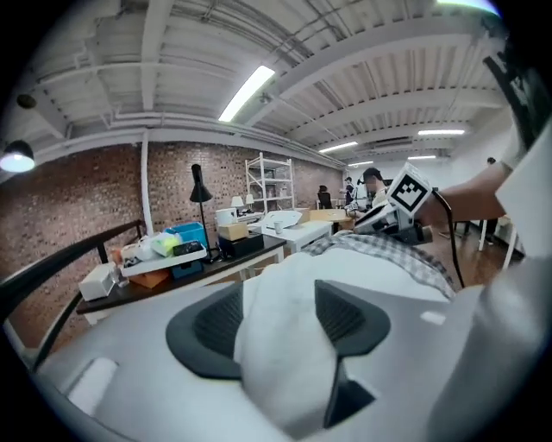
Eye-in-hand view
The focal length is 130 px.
Q1. What's the z-distance of the side bench seen at (222, 268) from the camera? Answer in a sentence.
A1. The side bench seen at (222, 268) appears at a camera distance of 0.58 m.

Q2. Of the point at (198, 162) and the point at (232, 167), which lies nearer to the camera? Answer in a sentence.
A2. Measured from the camera, the closer of the point at (198, 162) and the point at (232, 167) is the point at (198, 162).

Q3. Any idea how far the point at (294, 162) is from the side bench seen at (222, 268)? Answer in a sentence.
A3. As the crow flies, the point at (294, 162) to the side bench seen at (222, 268) is 4.25 m.

Q4. Okay, how far behind the point at (382, 140) does the point at (394, 173) sit? Answer in a sentence.
A4. Relative to the camera, the point at (394, 173) is deeper than the point at (382, 140) by 0.61 m.

Q5. Estimate depth: the point at (362, 114). Answer in a sentence.
A5. By my estimate, the point at (362, 114) is 2.06 m from the camera.

Q6. What's the distance to the point at (175, 130) from the camera position? Answer in a sentence.
A6. Measured from the camera, the point at (175, 130) is 1.86 m away.

Q7. If you measured straight from the point at (232, 167) to the point at (175, 130) with a ruler, what would you get? Answer in a sentence.
A7. The distance from the point at (232, 167) to the point at (175, 130) is 1.43 m.

Q8. How far into the scene is the point at (294, 162), counting from the camera? Answer in a sentence.
A8. The point at (294, 162) is at a depth of 4.20 m.

